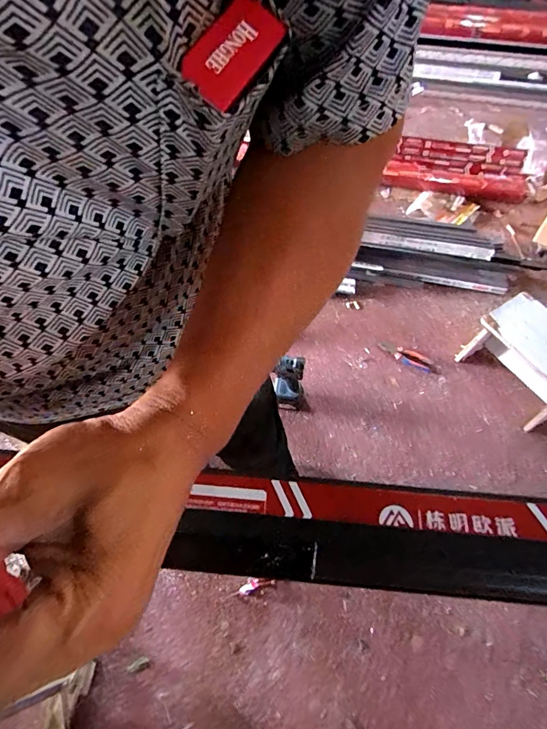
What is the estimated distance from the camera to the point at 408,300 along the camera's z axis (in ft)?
4.65

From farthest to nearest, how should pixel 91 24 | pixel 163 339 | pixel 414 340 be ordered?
pixel 414 340
pixel 163 339
pixel 91 24

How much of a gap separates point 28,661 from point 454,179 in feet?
6.41

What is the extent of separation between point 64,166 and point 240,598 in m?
1.08

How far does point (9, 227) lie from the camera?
173 millimetres

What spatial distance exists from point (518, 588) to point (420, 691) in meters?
0.90

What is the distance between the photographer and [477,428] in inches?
48.55

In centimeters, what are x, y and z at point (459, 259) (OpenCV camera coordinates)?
(65.8, -37.2, 138.9)

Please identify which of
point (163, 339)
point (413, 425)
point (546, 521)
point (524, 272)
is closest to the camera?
point (546, 521)

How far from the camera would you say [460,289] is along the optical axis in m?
1.44

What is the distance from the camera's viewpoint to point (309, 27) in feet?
0.58

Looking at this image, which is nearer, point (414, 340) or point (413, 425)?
point (413, 425)

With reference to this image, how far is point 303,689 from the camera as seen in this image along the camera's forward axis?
0.90 meters

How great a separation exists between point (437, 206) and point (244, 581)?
5.169 ft

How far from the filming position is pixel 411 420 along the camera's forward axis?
4.058 feet

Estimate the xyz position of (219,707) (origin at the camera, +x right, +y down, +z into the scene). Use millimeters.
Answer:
(-122, 781, 888)

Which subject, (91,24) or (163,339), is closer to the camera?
(91,24)

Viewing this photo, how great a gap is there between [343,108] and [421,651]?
114.7cm

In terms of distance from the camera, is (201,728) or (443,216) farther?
(443,216)

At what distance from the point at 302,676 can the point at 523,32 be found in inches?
103.06

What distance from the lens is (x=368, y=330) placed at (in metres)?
1.39

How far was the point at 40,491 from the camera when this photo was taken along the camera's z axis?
0.15 metres

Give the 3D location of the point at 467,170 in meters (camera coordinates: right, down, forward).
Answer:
(0.818, -0.816, 1.653)
